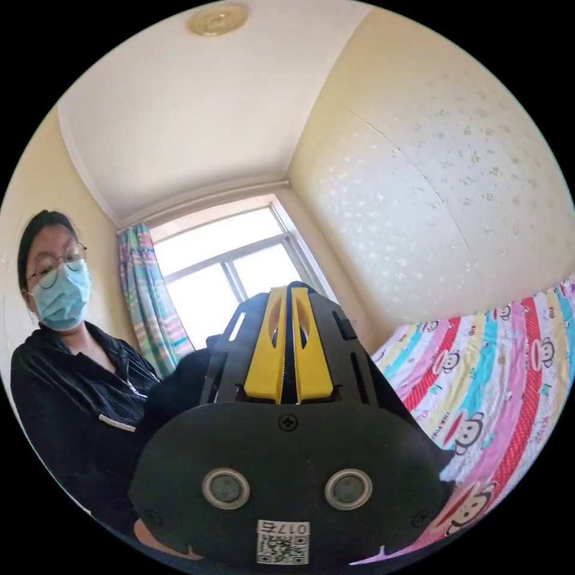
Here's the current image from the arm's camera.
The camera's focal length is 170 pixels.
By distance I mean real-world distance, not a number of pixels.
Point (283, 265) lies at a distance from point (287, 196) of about 3.4 ft.
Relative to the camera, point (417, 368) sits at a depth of 3.1 ft.
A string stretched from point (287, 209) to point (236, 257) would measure 3.1 ft.
